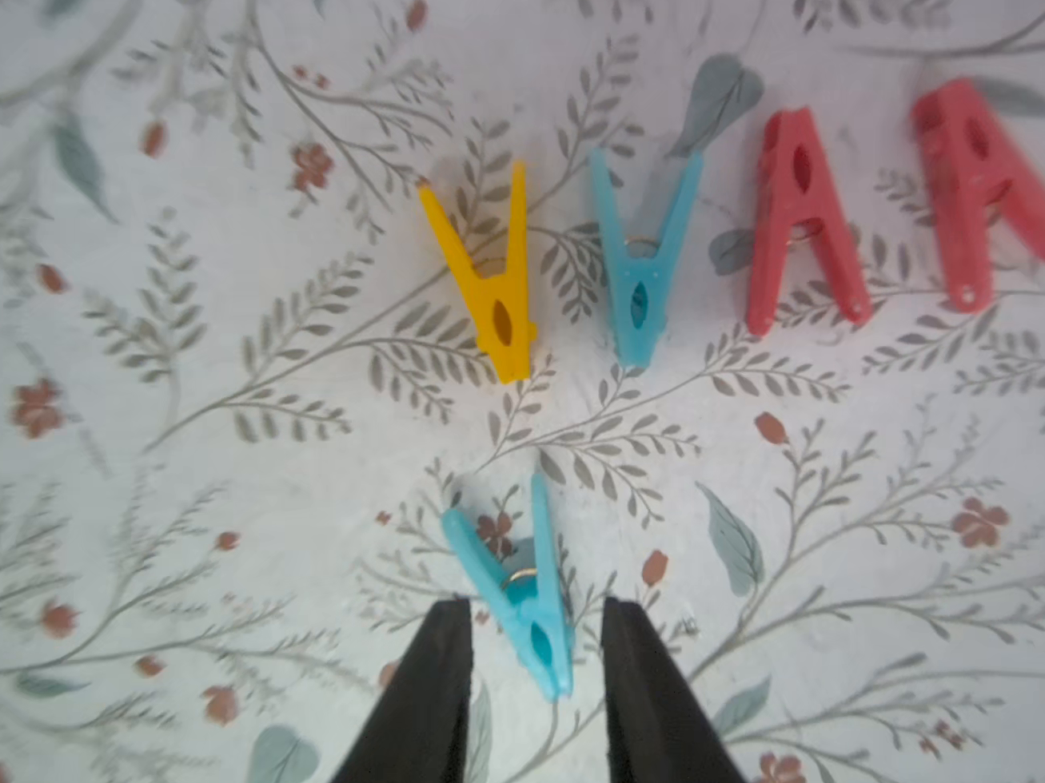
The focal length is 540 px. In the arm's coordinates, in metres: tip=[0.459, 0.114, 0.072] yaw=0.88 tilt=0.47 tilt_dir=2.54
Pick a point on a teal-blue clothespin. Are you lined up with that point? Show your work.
Teal-blue clothespin: at (520, 590)
Spot straight below the gripper: (546, 518)
Error right in the picture ≈ -0.007 m
Error up in the picture ≈ -0.019 m
Picture right, in the arm's axes = (cos(yaw), sin(yaw)) = (cos(0.88), sin(0.88)) = (0.637, 0.771)
Picture up, in the arm's axes = (-sin(yaw), cos(yaw)) = (-0.771, 0.637)
Move = error right · picture right + error up · picture up = -0.007 · (0.637, 0.771) + (-0.019) · (-0.771, 0.637) = (0.010, -0.017) m
Target = tip + move = (0.459, 0.114) + (0.010, -0.017) = (0.469, 0.097) m
Length of the move = √(0.010² + (-0.017)²) = 0.01972 m
Lined up (within 0.02 m)? 0.01972 < 0.02, so yes
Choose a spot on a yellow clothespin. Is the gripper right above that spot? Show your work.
Yellow clothespin: at (495, 275)
Spot straight below the gripper: (546, 518)
Error right in the picture ≈ -0.015 m
Error up in the picture ≈ 0.065 m
Picture right, in the arm's axes = (cos(yaw), sin(yaw)) = (cos(0.88), sin(0.88)) = (0.637, 0.771)
Picture up, in the arm's axes = (-sin(yaw), cos(yaw)) = (-0.771, 0.637)
Move = error right · picture right + error up · picture up = -0.015 · (0.637, 0.771) + 0.065 · (-0.771, 0.637) = (-0.060, 0.030) m
Target = tip + move = (0.459, 0.114) + (-0.060, 0.030) = (0.399, 0.144) m
Length of the move = √((-0.060)² + 0.030²) = 0.067 m
Lined up (within 0.02 m)? 0.067 ≥ 0.02, so no
